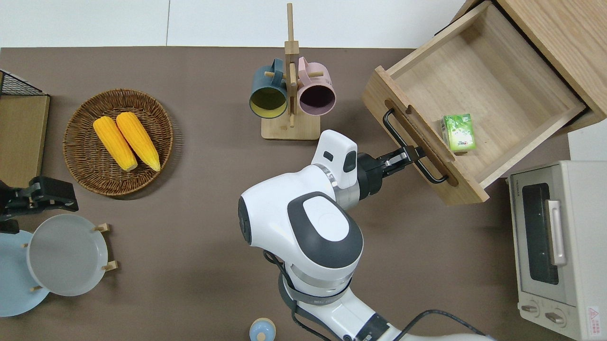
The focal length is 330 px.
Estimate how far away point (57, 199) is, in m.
0.455
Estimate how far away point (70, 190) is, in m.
0.478
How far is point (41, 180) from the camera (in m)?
0.432
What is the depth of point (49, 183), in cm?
44.2
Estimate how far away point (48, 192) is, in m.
0.434
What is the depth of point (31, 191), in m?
0.427
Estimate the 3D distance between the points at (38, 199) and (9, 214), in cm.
3.9
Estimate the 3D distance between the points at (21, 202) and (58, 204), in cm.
5.0
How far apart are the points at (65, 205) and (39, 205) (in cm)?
3.7
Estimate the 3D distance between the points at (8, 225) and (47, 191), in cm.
13.5
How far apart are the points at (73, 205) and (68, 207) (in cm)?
0.7
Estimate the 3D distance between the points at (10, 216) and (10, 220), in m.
0.096
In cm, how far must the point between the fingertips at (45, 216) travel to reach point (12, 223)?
4.4
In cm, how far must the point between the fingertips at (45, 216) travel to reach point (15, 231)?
4.4
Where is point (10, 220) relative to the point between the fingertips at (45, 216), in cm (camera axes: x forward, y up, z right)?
-1.5, -0.4, -4.3
